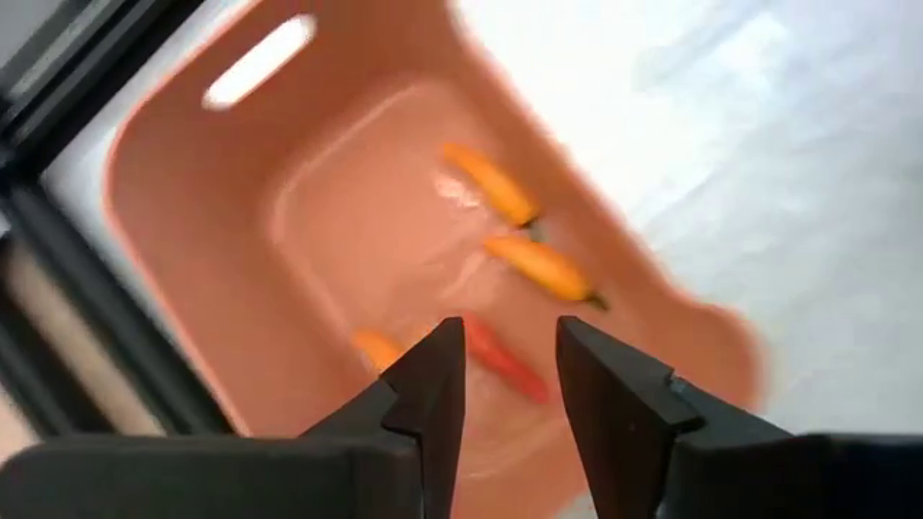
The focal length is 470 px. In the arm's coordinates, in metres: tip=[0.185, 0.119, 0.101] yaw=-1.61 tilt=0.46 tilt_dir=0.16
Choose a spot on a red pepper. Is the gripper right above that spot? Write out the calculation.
Red pepper: pixel (488, 352)
Where the gripper would land: (511, 330)
Offset right in the picture: about -0.011 m
Offset up in the picture: about -0.010 m
Picture right, in the arm's axes = (cos(yaw), sin(yaw)) = (cos(-1.61), sin(-1.61)) = (-0.039, -0.999)
Picture up, in the arm's axes = (-sin(yaw), cos(yaw)) = (0.999, -0.039)
Move = offset right * picture right + offset up * picture up = -0.011 * (-0.039, -0.999) + (-0.010) * (0.999, -0.039) = (-0.010, 0.011) m
Goal = tip + move = (0.185, 0.119) + (-0.010, 0.011) = (0.175, 0.130) m
Distance to move = sqrt((-0.010)^2 + 0.011^2) = 0.015 m
Lined up (within 0.02 m)? 0.015 < 0.02, so yes
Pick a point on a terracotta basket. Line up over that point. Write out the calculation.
Terracotta basket: pixel (299, 221)
Where the gripper would land: (511, 330)
Offset right in the picture: about -0.104 m
Offset up in the picture: about 0.053 m
Picture right, in the arm's axes = (cos(yaw), sin(yaw)) = (cos(-1.61), sin(-1.61)) = (-0.039, -0.999)
Picture up, in the arm's axes = (-sin(yaw), cos(yaw)) = (0.999, -0.039)
Move = offset right * picture right + offset up * picture up = -0.104 * (-0.039, -0.999) + 0.053 * (0.999, -0.039) = (0.057, 0.102) m
Goal = tip + move = (0.185, 0.119) + (0.057, 0.102) = (0.242, 0.221) m
Distance to move = sqrt(0.057^2 + 0.102^2) = 0.117 m
Lined up before the move (within 0.02 m)? 0.117 >= 0.02, so no
